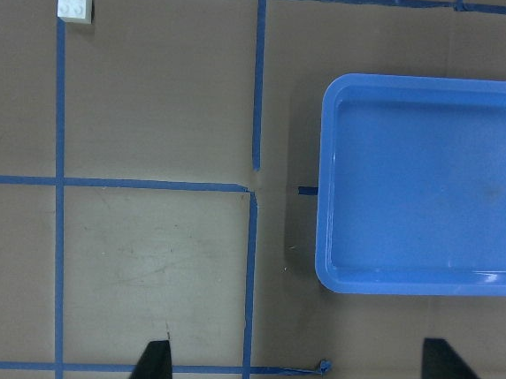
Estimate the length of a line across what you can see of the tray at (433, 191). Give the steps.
Physical size ≈ 26.5 cm
Edge pixels: (431, 294), (434, 78)
Size in pixels = √((434 − 431)² + (294 − 78)²) = 216 px
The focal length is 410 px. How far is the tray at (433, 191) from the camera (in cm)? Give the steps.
Distance from the camera = focal length × physical size ÷ size in pixels = 410 × 26.5 ÷ 216 = 50.3 cm
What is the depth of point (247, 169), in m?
0.516
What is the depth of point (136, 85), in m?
0.501
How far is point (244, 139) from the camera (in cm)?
51.2
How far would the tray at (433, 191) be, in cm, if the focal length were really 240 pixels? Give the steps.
Distance from the camera = focal length × physical size ÷ size in pixels = 240 × 26.5 ÷ 216 = 29.4 cm
